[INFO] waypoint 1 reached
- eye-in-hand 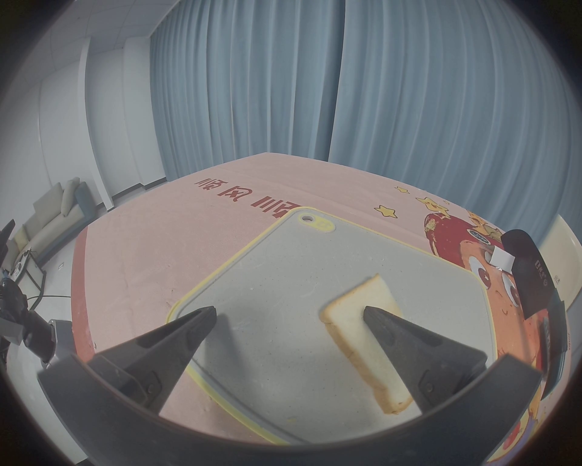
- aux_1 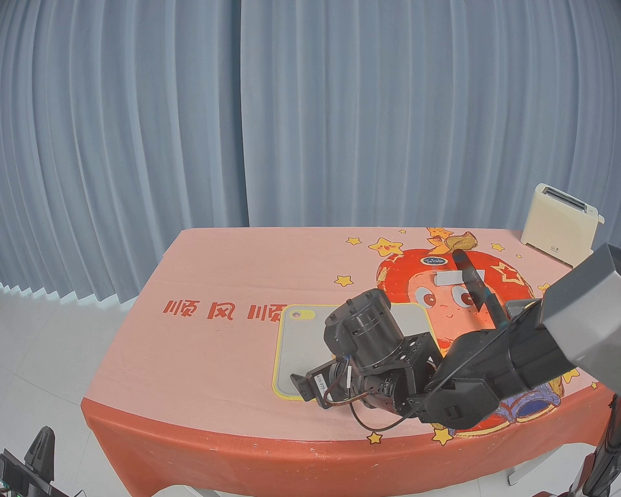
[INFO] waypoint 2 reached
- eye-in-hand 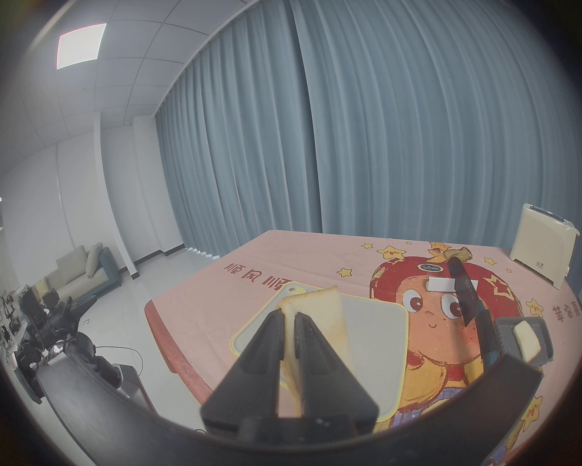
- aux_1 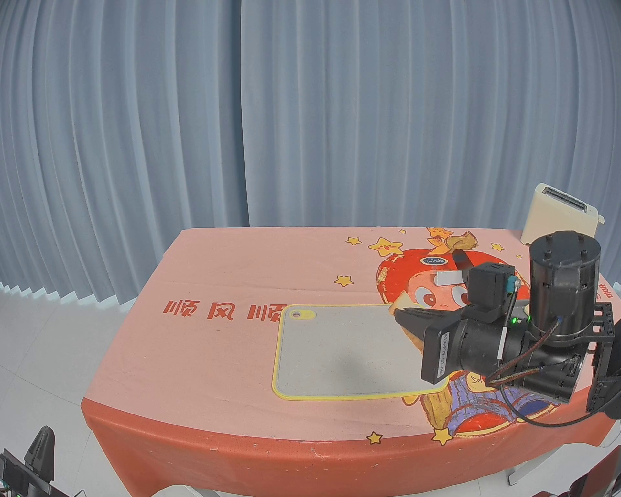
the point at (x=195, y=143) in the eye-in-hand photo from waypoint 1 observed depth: 57.7 in.
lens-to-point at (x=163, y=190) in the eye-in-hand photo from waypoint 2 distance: 98.7 in.
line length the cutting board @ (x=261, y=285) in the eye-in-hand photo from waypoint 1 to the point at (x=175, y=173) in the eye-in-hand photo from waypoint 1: 115.4 in.
